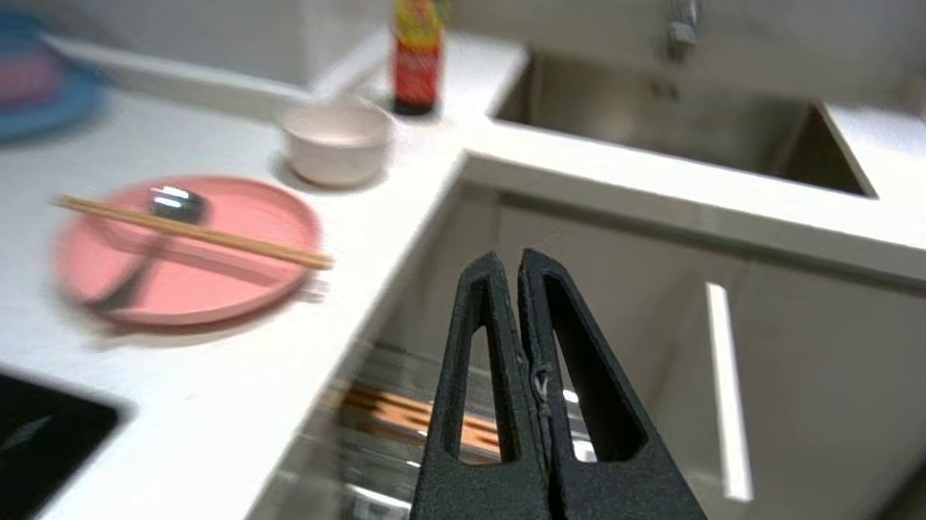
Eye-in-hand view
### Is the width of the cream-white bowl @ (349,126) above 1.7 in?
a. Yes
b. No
a.

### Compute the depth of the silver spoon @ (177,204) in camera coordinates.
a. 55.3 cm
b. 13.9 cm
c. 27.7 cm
a.

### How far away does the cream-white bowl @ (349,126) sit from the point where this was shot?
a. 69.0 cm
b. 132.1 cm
a.

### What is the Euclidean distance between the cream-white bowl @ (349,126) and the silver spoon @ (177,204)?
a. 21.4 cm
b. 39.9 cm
a.

